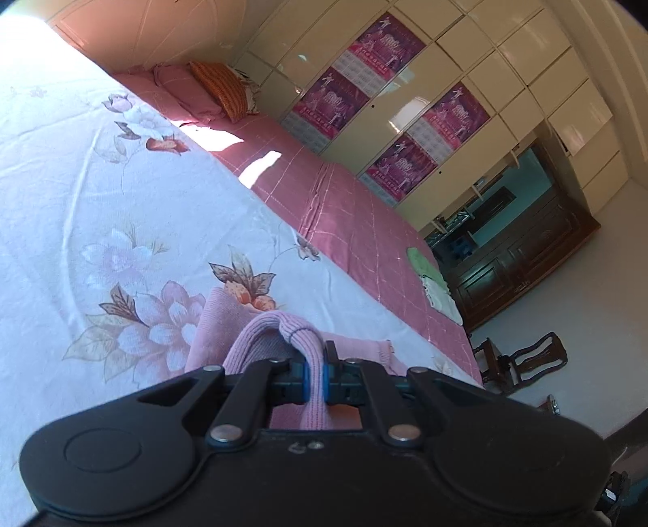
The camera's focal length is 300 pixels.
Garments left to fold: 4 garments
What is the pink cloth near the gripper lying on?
The pink cloth is lying on the white floral bedsheet.
Assess if the surface at (546, 363) is at a larger distance from the camera than the surface at (125, 319). Answer yes or no.
yes
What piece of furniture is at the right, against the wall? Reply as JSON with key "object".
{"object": "chair"}
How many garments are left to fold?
There are 4 garments left to fold.
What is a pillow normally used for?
A pillow is normally used to support the head while resting or sleeping.
Give me the depth of the orange pillow at (220, 91).
110.9 centimetres
